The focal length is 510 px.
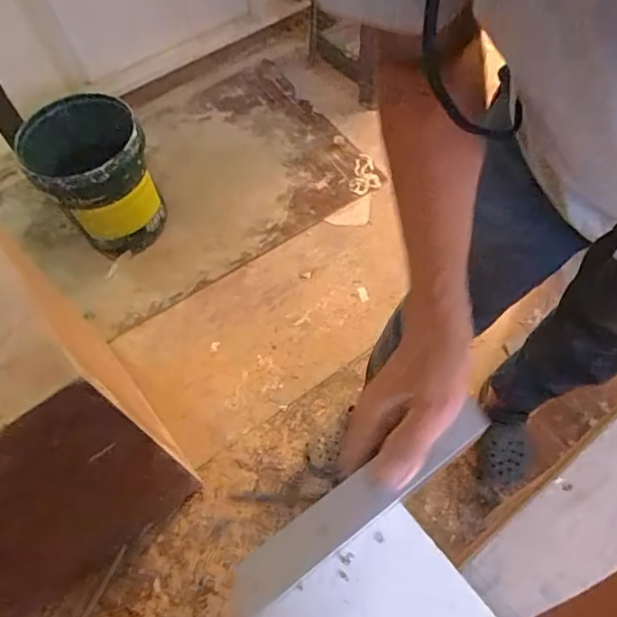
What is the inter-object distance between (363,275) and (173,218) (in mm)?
629

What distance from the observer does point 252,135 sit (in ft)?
5.93

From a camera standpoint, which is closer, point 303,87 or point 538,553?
point 538,553

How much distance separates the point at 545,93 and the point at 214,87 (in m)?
1.83

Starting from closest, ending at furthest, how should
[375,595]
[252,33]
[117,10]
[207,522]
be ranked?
[375,595]
[207,522]
[117,10]
[252,33]

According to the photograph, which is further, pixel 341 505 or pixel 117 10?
pixel 117 10

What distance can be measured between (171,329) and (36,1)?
3.412 feet

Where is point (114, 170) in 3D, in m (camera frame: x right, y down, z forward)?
(-0.477, -0.331, 1.304)

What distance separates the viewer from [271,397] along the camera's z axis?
125.8cm

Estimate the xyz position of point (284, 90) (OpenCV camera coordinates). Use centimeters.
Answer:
(-8.2, -75.7, 188.9)

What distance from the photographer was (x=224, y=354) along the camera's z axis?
1.33 metres

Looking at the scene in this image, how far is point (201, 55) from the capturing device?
201.0 centimetres

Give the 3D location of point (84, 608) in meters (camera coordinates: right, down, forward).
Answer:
(-0.474, 0.635, 1.016)

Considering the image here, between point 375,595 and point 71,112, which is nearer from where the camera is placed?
point 375,595

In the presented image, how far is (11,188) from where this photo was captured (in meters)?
1.71

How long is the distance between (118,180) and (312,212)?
55.2cm

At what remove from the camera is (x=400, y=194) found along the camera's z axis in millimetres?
434

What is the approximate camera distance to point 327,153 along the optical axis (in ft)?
5.50

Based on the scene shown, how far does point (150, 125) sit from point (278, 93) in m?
0.46

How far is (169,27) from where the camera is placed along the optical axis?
6.298 ft

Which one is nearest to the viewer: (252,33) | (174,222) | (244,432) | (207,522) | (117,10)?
(207,522)

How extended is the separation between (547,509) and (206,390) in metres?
1.02

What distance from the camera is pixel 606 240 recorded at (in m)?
0.44
